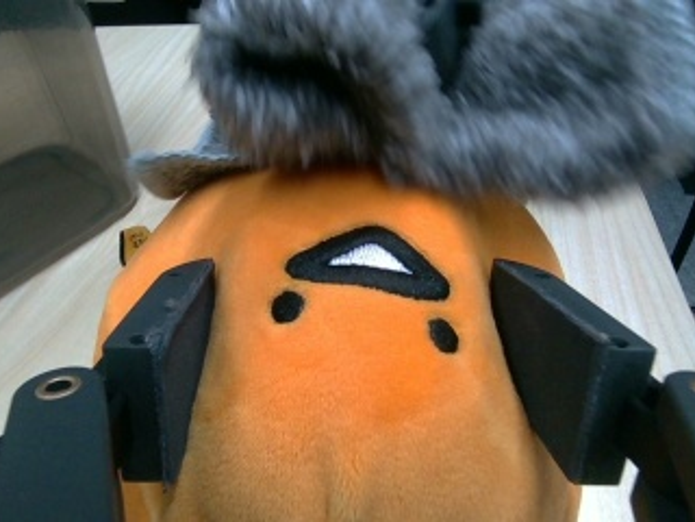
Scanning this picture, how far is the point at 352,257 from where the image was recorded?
8.1 cm

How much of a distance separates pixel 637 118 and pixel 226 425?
10.0 cm

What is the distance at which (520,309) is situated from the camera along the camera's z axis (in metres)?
0.081

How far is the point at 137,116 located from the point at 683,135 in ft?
1.094

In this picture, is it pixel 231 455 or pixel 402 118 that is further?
pixel 402 118

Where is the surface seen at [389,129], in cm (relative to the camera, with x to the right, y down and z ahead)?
(0.9, -2.8, 10.1)

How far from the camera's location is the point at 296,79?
96 millimetres

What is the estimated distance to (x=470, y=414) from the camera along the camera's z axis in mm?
70

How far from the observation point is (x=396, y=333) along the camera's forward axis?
74 millimetres

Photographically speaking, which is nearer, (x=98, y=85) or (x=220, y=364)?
(x=220, y=364)

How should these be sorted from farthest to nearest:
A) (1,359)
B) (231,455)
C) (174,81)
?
(174,81), (1,359), (231,455)

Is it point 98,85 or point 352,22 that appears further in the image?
point 98,85

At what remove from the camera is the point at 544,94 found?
0.106 meters

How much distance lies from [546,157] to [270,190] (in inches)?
2.36

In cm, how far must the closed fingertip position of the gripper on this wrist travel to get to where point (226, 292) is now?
3.9

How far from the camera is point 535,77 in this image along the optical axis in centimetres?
10.6

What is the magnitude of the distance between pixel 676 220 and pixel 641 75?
133.4 centimetres

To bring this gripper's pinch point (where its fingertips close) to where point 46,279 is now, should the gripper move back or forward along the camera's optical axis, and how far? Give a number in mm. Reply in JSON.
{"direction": "forward", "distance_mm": 109}

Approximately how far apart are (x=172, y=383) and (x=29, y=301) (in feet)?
0.645

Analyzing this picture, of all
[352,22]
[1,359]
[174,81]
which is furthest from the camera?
[174,81]

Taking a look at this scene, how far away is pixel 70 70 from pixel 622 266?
25.6cm

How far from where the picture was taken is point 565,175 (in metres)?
0.106

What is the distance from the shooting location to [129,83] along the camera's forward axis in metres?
0.376

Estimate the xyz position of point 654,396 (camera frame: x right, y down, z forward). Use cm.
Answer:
(4.0, 1.8, 6.4)

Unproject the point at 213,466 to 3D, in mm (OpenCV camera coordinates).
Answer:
(-19, 29, 64)

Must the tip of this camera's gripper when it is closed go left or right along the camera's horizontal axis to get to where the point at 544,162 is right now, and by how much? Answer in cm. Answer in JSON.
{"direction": "right", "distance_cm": 4.2}

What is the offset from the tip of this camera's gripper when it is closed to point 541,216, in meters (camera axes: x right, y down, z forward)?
(0.095, -0.030, 0.127)
